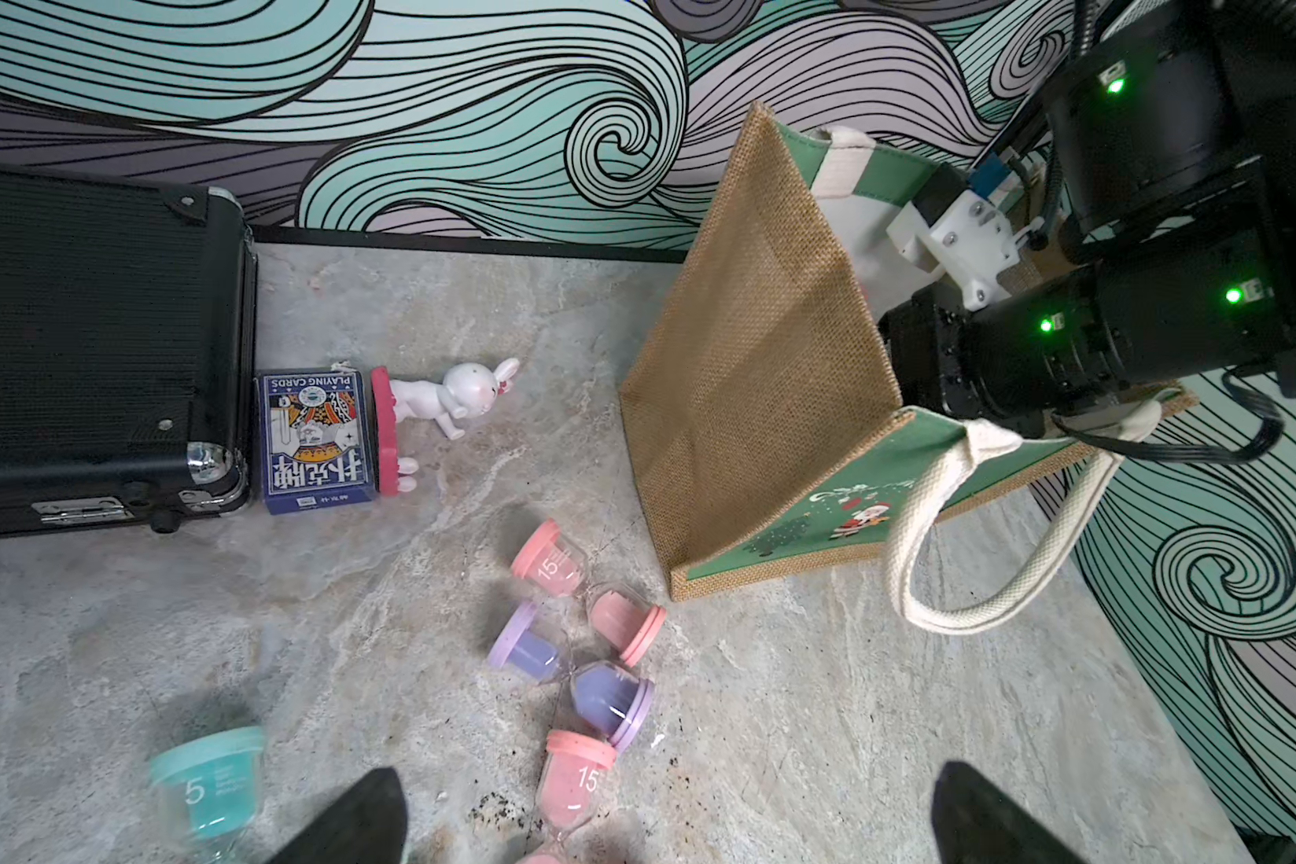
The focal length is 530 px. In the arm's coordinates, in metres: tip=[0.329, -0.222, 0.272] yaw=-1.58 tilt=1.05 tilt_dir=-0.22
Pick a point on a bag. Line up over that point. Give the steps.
Bag: at (780, 443)
Going straight down, the gripper lands at: (508, 809)
Offset right in the picture ≈ 0.100 m
Offset up in the picture ≈ 0.156 m
Picture right, in the arm's axes = (cos(yaw), sin(yaw)) = (cos(-1.58), sin(-1.58)) = (-0.009, -1.000)
Picture up, in the arm's axes = (-sin(yaw), cos(yaw)) = (1.000, -0.009)
Move = offset right * picture right + offset up * picture up = 0.100 * (-0.009, -1.000) + 0.156 * (1.000, -0.009) = (0.155, -0.101) m
Goal = tip + move = (0.329, -0.222) + (0.155, -0.101) = (0.484, -0.323) m
Distance to move = sqrt(0.155^2 + (-0.101)^2) = 0.185 m
Lined up to begin with (within 0.02 m)? 0.185 >= 0.02, so no
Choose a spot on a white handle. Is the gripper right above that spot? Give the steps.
White handle: at (989, 440)
Going straight down, the gripper lands at: (508, 809)
Offset right in the picture ≈ 0.159 m
Offset up in the picture ≈ 0.126 m
Picture right, in the arm's axes = (cos(yaw), sin(yaw)) = (cos(-1.58), sin(-1.58)) = (-0.009, -1.000)
Picture up, in the arm's axes = (-sin(yaw), cos(yaw)) = (1.000, -0.009)
Move = offset right * picture right + offset up * picture up = 0.159 * (-0.009, -1.000) + 0.126 * (1.000, -0.009) = (0.125, -0.160) m
Goal = tip + move = (0.329, -0.222) + (0.125, -0.160) = (0.454, -0.382) m
Distance to move = sqrt(0.125^2 + (-0.160)^2) = 0.203 m
Lined up (within 0.02 m)? 0.203 >= 0.02, so no
